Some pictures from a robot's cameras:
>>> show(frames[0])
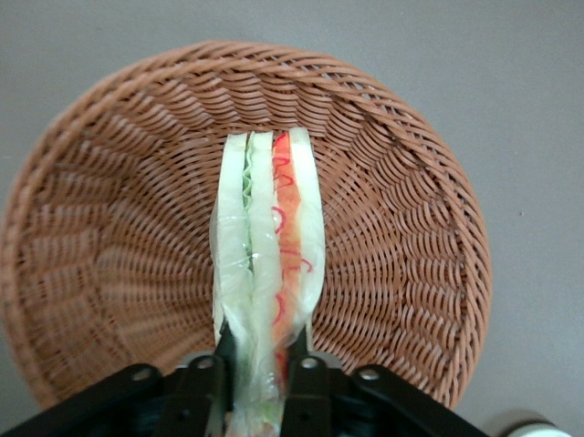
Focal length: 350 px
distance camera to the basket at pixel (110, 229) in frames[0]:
245 mm
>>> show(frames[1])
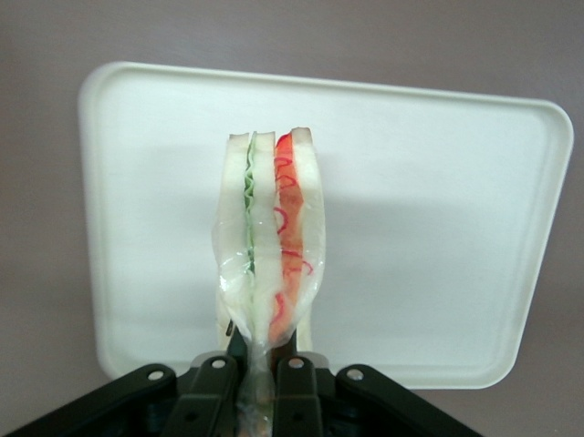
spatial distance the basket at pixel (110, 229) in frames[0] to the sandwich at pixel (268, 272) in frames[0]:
154 mm
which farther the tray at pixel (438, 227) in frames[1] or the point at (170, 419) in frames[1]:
the tray at pixel (438, 227) in frames[1]
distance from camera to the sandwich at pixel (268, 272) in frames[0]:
146 mm
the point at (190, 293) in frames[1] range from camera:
301 mm
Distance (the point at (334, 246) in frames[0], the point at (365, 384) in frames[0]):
145 mm
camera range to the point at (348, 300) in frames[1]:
313 mm
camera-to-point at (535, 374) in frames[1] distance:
350 mm
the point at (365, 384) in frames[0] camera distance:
106 mm
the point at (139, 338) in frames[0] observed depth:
257 mm
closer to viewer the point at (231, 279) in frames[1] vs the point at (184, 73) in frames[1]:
the point at (231, 279) in frames[1]
